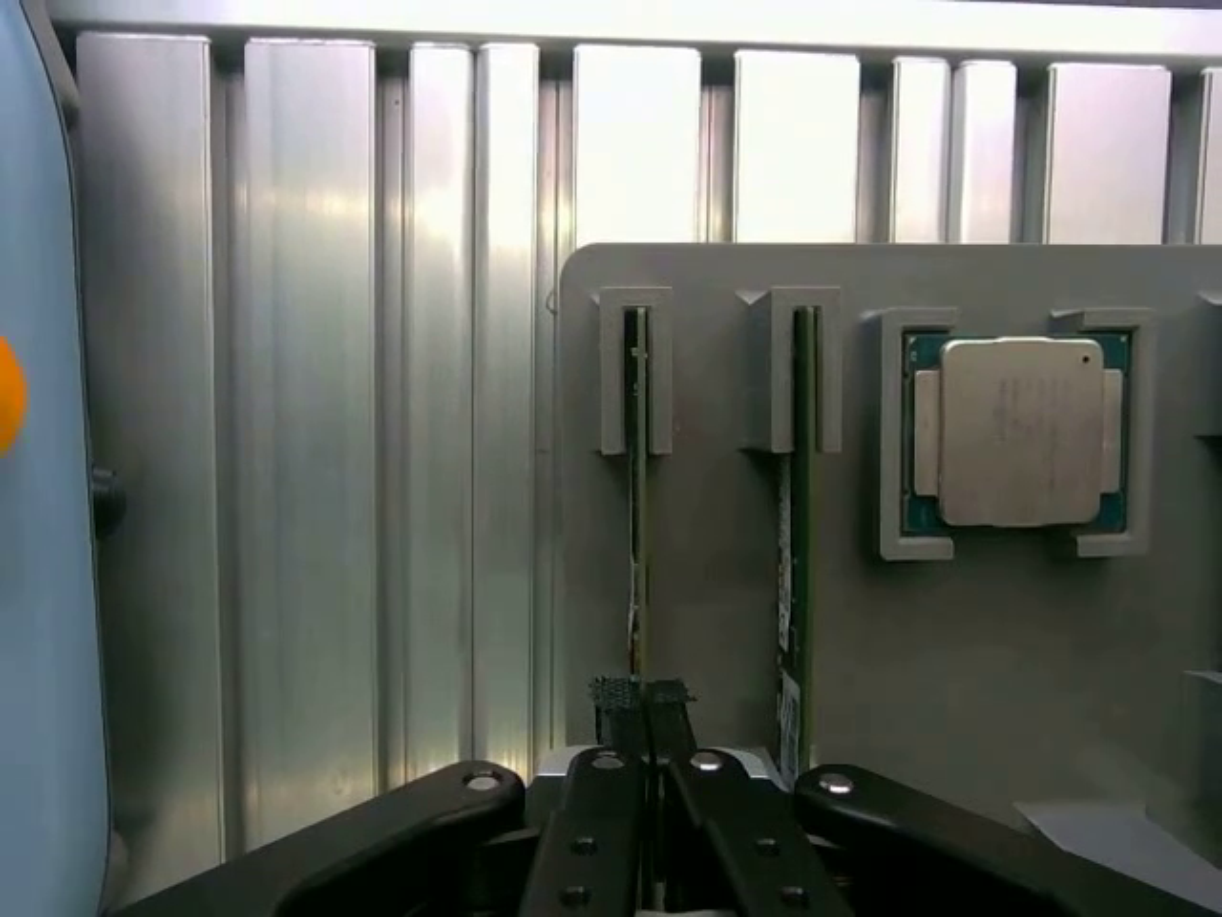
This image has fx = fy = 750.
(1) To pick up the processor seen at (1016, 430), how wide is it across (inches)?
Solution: 2 in or so.
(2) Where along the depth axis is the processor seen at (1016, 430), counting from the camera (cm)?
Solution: The camera is 17 cm from the processor seen at (1016, 430).
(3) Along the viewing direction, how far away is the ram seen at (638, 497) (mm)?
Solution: It's about 167 mm away.
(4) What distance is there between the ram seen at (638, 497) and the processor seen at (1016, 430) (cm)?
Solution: Around 9 cm, point to point.
